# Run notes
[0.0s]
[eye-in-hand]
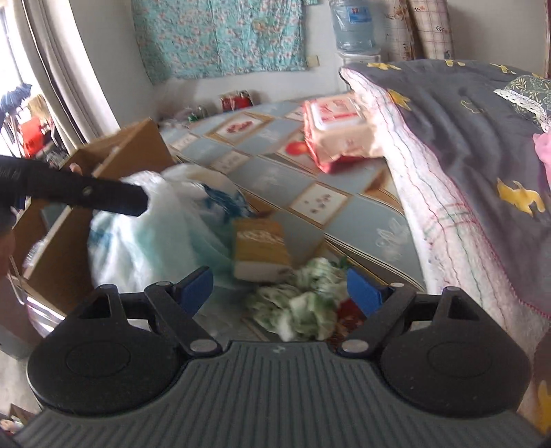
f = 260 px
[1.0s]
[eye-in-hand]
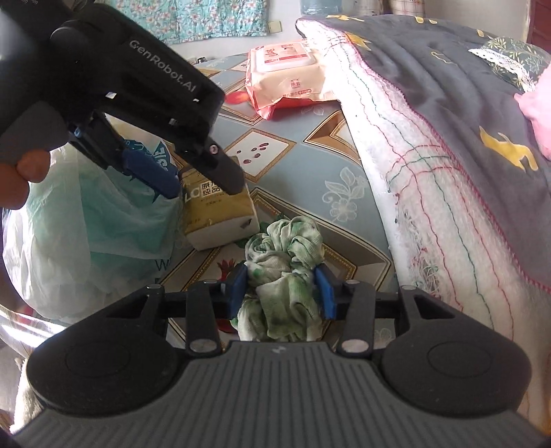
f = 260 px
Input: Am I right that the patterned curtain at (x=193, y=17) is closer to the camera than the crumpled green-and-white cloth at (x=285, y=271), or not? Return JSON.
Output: {"value": false}
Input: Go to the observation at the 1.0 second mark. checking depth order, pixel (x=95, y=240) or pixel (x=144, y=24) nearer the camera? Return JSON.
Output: {"value": "pixel (x=95, y=240)"}
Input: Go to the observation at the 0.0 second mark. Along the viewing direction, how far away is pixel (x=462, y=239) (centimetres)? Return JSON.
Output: {"value_cm": 17.3}
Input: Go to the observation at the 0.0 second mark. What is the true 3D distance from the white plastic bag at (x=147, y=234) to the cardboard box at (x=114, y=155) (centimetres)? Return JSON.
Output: {"value_cm": 24.2}
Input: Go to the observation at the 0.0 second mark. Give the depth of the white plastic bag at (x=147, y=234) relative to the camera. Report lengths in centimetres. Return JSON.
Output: {"value_cm": 21.2}
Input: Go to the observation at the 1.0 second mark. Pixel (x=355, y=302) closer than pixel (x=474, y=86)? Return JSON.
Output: {"value": true}
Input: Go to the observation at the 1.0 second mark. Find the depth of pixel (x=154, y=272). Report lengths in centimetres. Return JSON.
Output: {"value_cm": 18.4}
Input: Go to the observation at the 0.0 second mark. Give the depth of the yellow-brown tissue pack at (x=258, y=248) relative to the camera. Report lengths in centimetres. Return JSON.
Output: {"value_cm": 24.4}
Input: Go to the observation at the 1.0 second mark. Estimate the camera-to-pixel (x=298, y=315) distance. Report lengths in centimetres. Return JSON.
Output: {"value_cm": 11.1}
